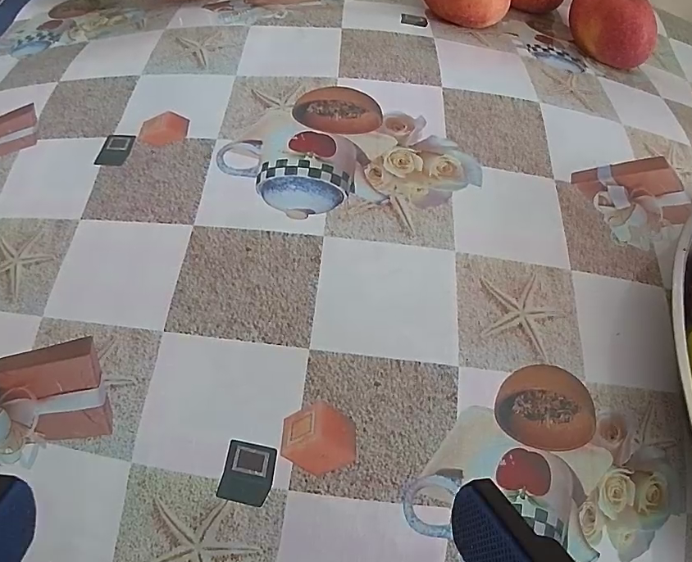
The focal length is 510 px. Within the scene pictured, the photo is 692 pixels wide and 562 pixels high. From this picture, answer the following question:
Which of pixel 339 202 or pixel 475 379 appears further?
pixel 339 202

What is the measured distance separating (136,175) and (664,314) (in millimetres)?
314

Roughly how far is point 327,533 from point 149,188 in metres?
0.20

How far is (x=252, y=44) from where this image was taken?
1.090 ft

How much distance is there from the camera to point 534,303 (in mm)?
245

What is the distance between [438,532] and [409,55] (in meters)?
0.29

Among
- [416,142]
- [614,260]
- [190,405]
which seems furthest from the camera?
[416,142]

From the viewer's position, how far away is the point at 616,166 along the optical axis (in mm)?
294

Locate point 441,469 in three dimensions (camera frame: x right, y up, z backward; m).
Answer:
(0.042, -0.077, -0.199)

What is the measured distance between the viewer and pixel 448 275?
9.76 inches

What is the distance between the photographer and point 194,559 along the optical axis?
17.3 centimetres

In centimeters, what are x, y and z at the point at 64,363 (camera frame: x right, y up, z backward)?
(-13.2, -3.8, -20.9)

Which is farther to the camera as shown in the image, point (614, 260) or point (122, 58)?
point (122, 58)

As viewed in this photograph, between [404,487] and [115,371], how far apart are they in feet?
0.46

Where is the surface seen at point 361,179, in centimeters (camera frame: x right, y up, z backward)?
(1.0, 5.6, -27.6)

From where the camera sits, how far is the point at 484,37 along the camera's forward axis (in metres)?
0.36

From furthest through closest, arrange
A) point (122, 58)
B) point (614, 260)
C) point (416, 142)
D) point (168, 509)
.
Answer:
point (122, 58)
point (416, 142)
point (614, 260)
point (168, 509)

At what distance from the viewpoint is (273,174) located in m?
0.27

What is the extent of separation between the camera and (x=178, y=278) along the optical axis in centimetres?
23.7

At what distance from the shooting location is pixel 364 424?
8.14 inches

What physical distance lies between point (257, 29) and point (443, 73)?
140 millimetres

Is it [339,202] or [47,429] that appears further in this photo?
[339,202]

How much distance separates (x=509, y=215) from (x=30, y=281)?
10.37 inches
